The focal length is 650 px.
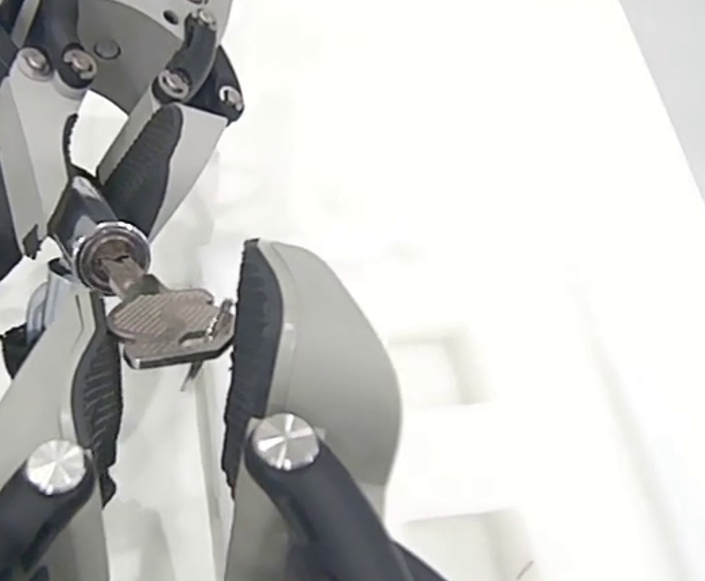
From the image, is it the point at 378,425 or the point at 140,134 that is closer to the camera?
the point at 378,425

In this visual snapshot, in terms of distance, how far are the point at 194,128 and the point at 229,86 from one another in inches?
1.11

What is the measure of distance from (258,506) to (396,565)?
1.8 centimetres

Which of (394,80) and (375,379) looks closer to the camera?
(375,379)

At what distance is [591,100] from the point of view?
46.5 cm

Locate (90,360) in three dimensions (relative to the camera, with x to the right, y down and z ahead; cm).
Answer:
(-4.4, 1.2, 10.0)

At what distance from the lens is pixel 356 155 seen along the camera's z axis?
0.398 m

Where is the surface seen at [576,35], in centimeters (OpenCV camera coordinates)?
(15.1, -17.7, 49.1)

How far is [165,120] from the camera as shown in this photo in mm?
179

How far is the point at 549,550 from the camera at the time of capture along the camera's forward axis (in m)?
0.300

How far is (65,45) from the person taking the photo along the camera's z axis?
0.522 ft

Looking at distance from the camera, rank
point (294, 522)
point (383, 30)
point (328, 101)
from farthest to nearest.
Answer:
point (383, 30)
point (328, 101)
point (294, 522)

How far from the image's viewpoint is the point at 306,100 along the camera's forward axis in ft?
1.341

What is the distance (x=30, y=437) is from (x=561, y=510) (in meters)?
0.275

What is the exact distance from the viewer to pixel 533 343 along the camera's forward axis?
34.2cm

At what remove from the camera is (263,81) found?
40.6 cm

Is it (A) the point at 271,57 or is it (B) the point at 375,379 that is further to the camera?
(A) the point at 271,57

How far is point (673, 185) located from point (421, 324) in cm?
22.2

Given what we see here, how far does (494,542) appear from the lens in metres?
0.294

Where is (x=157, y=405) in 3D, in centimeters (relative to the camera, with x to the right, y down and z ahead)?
(-9.8, 5.8, 30.8)

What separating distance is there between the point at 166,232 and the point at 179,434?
0.113 meters

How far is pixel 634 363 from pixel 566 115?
0.178 meters

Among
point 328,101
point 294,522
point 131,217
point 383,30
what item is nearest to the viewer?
point 294,522
